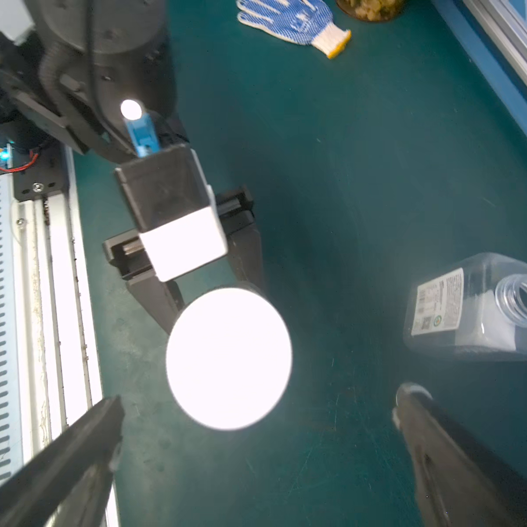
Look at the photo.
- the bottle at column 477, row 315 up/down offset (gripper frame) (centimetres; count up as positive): -8
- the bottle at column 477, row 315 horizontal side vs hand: right
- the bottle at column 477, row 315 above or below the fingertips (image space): above
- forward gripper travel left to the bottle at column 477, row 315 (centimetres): 15
